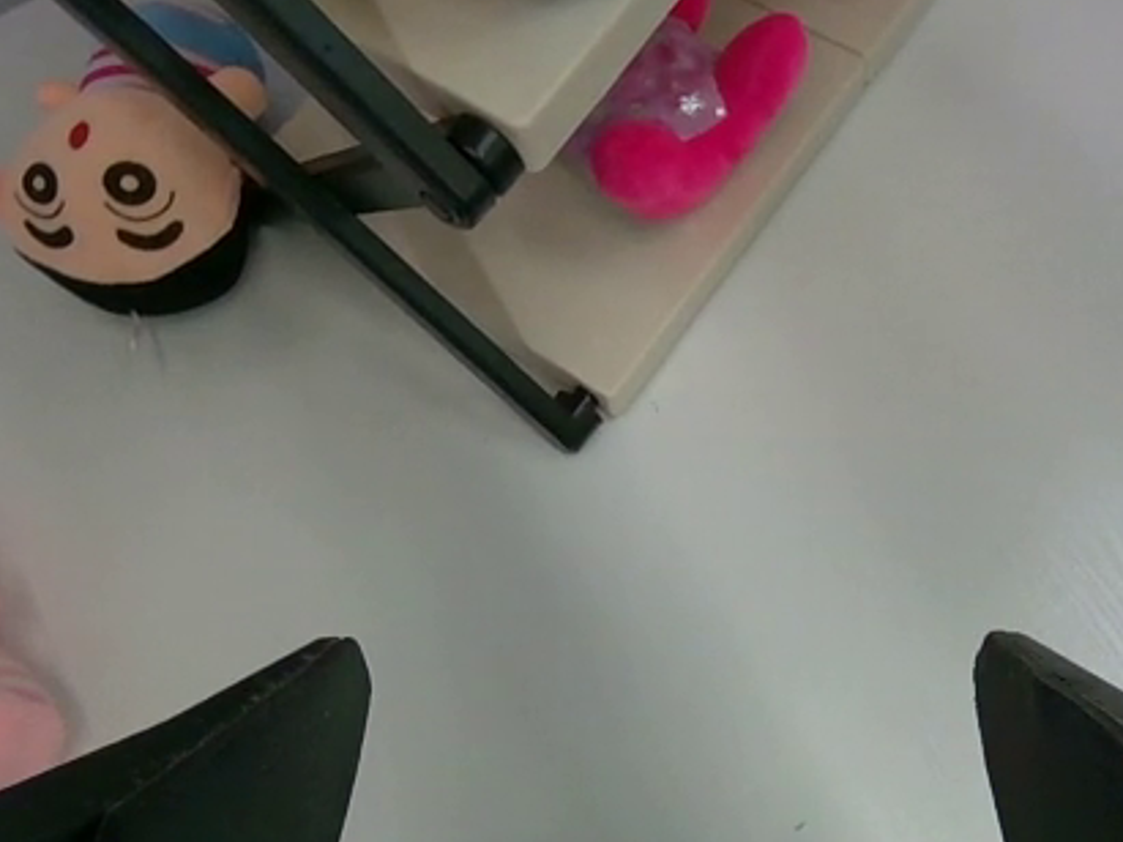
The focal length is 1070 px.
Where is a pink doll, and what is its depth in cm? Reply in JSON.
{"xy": [689, 107], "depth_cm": 47.7}
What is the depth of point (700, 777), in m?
0.481
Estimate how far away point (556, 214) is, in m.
0.538
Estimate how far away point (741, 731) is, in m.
0.485
